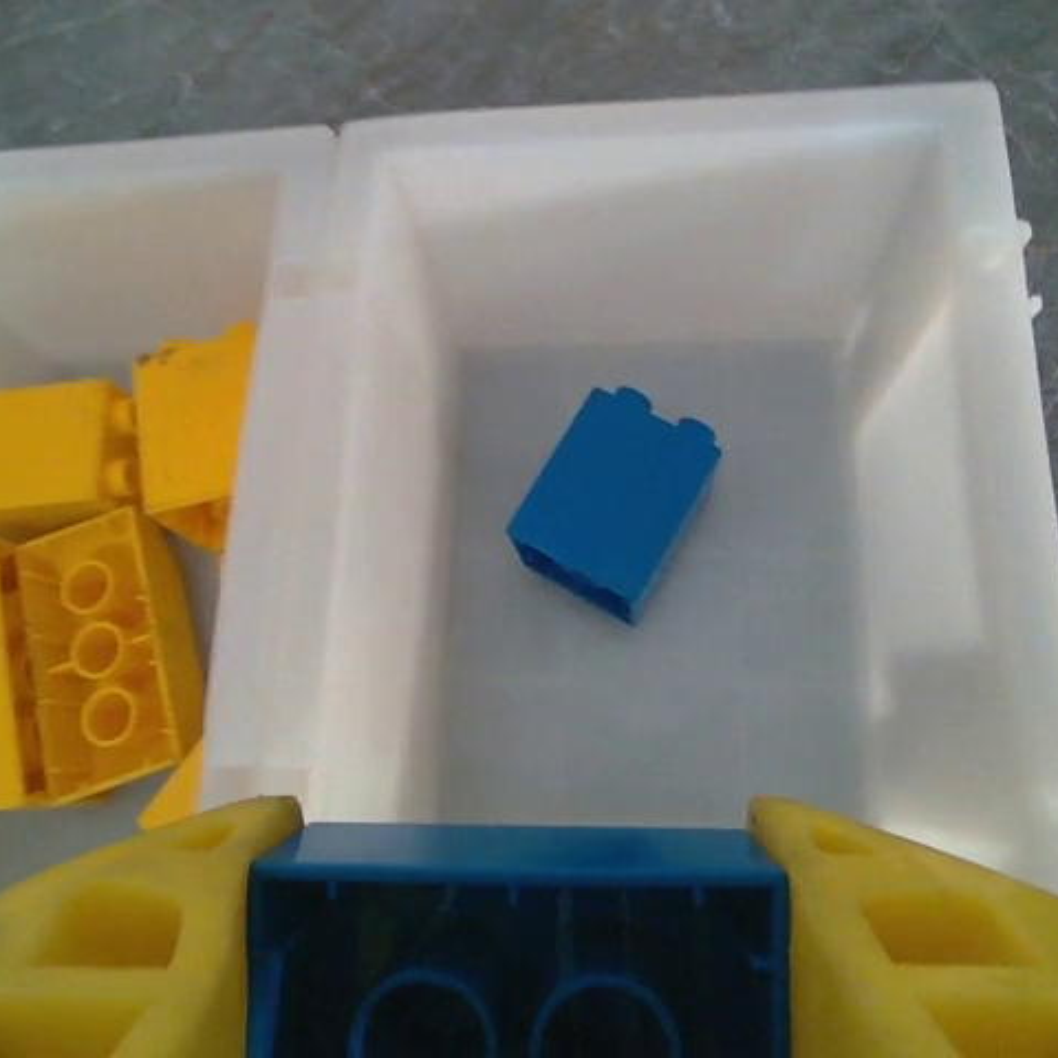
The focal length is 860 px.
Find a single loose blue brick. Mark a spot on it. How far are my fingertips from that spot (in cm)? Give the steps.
Where the fingertips would meet: at (532, 845), depth ≈ 9.3 cm
Single loose blue brick: at (613, 503), depth ≈ 18.5 cm
Ahead = object depth - fingertip depth = 18.5 - 9.3 = 9.2 cm
Right of the fingertips ≈ 1.8 cm
Down from the fingertips ≈ -3.9 cm
Distance = √(ahead² + right² + down²) = √(9.2² + 1.8² + (-3.9)²) = 10.2 cm
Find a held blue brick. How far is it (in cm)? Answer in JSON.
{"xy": [521, 959], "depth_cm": 7.3}
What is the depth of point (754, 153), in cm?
15.5
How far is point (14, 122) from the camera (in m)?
0.288
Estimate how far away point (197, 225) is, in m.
0.180
